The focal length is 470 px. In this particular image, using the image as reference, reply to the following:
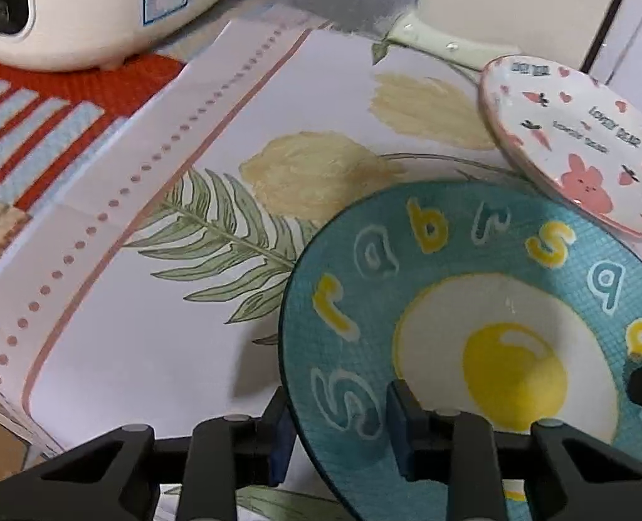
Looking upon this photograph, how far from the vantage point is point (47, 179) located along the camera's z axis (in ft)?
0.771

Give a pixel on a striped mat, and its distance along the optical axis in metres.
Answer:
[14,112], 0.266 metres

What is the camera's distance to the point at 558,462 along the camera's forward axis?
73mm

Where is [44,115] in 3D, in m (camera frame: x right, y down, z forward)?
(-0.187, -0.100, 0.266)

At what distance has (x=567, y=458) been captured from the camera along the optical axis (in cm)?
7.5

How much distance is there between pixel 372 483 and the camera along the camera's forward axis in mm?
130

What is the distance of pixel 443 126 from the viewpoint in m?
0.307

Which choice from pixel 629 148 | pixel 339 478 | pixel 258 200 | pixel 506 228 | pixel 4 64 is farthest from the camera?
pixel 629 148

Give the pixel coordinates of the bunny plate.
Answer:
(593,149)

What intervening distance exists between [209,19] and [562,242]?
1.052 ft

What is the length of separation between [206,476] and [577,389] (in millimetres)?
177

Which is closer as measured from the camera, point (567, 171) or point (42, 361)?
point (42, 361)

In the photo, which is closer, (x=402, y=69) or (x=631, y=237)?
(x=631, y=237)

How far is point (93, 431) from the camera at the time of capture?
165mm

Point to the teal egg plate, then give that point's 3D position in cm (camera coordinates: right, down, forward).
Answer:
(491,338), at (7.6, 3.4, 19.8)

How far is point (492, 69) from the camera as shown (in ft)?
1.038

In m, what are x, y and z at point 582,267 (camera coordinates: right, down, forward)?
(0.134, 0.002, 0.214)

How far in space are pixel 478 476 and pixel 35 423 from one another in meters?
0.184

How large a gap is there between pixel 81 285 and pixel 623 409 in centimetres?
25.9

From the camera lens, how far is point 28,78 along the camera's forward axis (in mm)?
289
